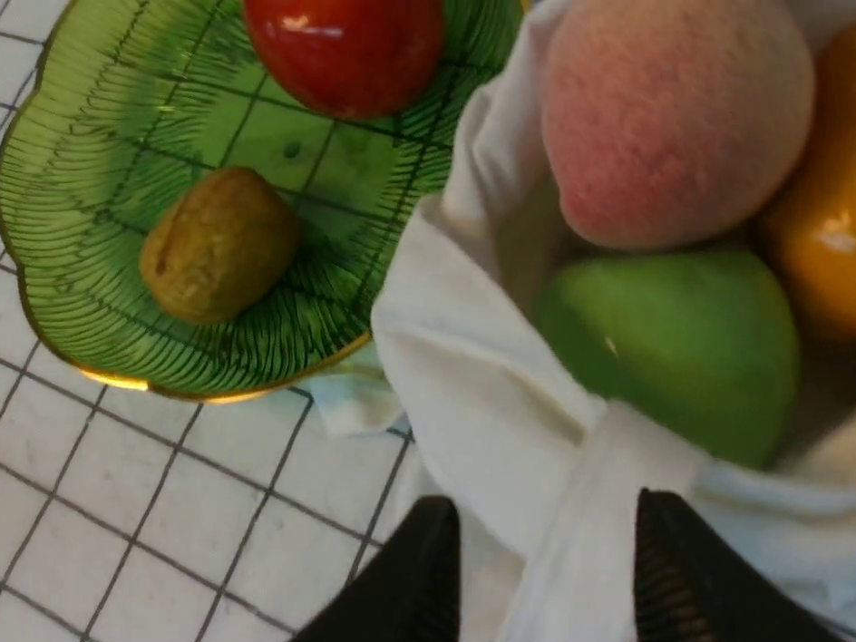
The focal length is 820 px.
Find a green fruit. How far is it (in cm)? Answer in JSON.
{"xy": [666, 327], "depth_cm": 22.2}
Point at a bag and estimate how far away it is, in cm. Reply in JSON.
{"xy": [541, 454], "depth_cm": 20.3}
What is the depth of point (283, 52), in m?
0.323
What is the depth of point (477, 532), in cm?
29.7
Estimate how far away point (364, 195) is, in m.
0.363
